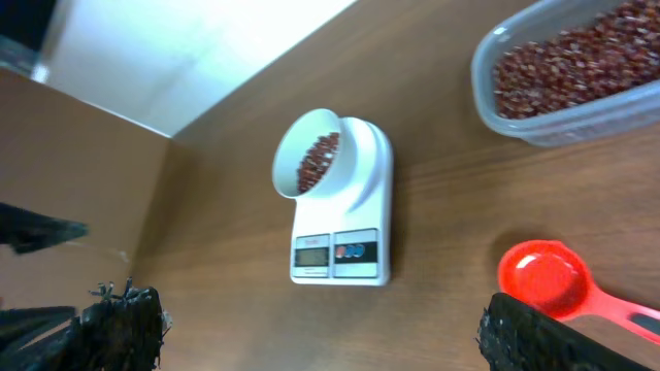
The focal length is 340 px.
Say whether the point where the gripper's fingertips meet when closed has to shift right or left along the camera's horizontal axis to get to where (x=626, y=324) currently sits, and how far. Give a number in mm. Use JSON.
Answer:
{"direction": "right", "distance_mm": 195}

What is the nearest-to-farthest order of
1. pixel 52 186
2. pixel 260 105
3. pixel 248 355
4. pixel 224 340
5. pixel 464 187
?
1. pixel 464 187
2. pixel 248 355
3. pixel 224 340
4. pixel 260 105
5. pixel 52 186

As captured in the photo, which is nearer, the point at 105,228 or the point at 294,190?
the point at 294,190

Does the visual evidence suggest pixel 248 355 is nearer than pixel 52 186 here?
Yes

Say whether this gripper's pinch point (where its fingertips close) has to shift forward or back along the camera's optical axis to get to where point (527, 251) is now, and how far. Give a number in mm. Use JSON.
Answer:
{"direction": "forward", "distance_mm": 168}

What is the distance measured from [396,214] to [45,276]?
3.032 feet

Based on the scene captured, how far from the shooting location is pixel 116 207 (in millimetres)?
977

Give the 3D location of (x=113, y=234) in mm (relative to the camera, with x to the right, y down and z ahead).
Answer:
(-614, 142, 958)

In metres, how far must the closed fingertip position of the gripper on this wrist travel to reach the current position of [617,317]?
0.235

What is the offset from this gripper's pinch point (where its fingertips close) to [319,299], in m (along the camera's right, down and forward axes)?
(-0.010, 0.112, 0.336)

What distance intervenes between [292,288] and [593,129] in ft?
1.261

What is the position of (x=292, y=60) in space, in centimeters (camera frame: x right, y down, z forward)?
(-7.5, -27.0, 72.3)

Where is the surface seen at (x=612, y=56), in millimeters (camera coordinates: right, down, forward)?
(223, -101, 259)

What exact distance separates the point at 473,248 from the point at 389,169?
13.4 centimetres

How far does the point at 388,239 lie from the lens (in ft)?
1.236

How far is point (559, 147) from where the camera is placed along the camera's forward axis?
0.298 metres

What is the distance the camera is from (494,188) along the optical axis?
0.326 metres

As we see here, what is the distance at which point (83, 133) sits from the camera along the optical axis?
967 mm

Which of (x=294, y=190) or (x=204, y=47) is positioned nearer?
(x=294, y=190)

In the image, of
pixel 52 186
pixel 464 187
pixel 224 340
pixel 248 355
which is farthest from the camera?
pixel 52 186

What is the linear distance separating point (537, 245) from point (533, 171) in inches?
3.21

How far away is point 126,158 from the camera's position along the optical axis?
1.031 meters

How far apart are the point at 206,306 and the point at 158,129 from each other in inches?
28.50

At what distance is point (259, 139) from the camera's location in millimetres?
695

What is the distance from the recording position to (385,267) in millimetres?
366

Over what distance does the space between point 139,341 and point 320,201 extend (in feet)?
1.119

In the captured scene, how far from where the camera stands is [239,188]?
2.227ft
